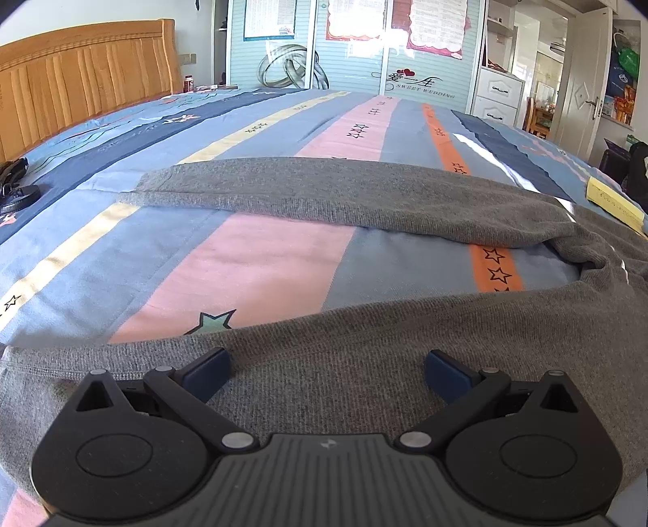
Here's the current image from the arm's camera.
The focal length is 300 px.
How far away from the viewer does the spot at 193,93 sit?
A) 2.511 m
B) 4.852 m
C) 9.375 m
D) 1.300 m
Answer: D) 1.300 m
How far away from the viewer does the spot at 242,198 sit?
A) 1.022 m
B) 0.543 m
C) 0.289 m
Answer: C) 0.289 m
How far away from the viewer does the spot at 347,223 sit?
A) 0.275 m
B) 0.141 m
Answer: A) 0.275 m
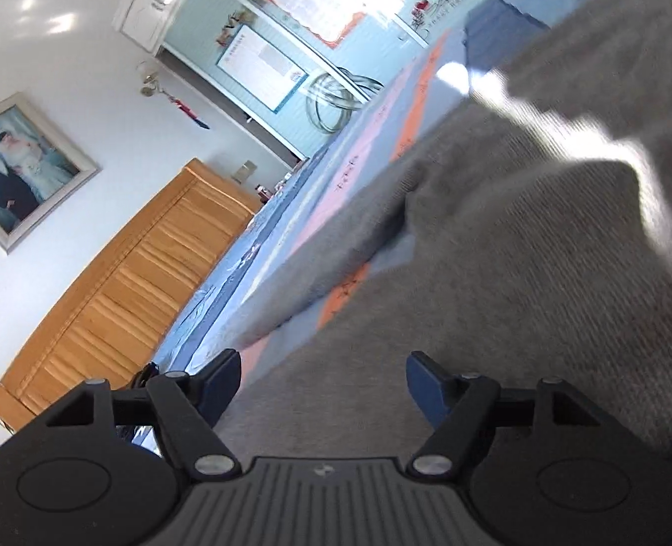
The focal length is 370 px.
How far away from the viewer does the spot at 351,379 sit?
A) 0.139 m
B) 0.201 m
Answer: B) 0.201 m
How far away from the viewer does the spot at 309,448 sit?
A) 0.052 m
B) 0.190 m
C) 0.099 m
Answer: B) 0.190 m
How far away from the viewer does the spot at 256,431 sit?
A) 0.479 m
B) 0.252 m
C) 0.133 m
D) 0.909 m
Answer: B) 0.252 m
